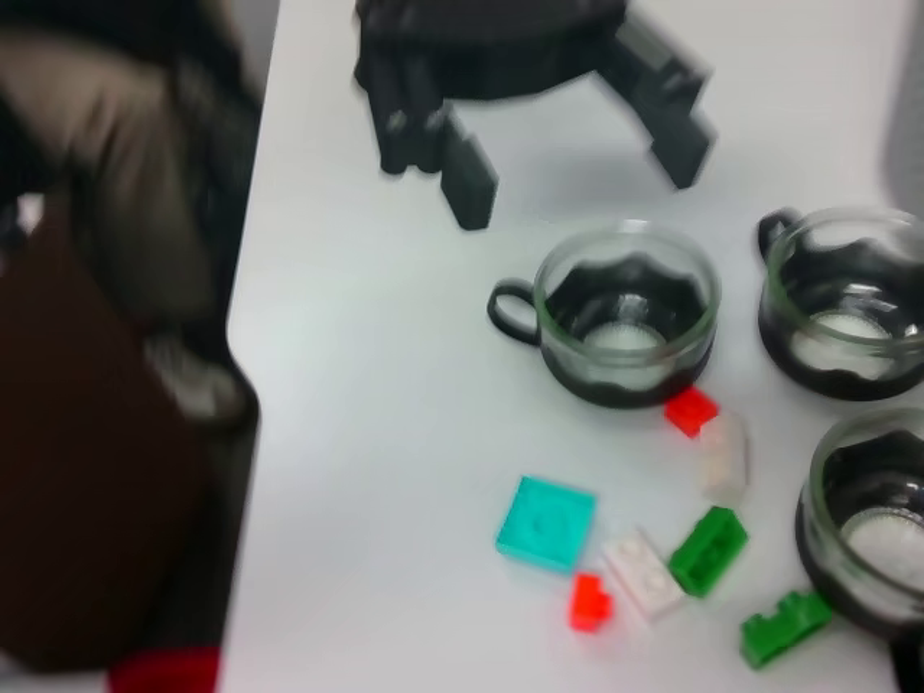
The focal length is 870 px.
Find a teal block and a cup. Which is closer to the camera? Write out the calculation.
Teal block: at (543, 533), depth ≈ 34.5 cm
Cup: at (624, 296), depth ≈ 40.5 cm
Comparison: 34.5 < 40.5
Closer to the camera: teal block
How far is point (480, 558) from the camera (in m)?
0.347
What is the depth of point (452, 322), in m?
0.424
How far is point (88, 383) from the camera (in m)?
0.866
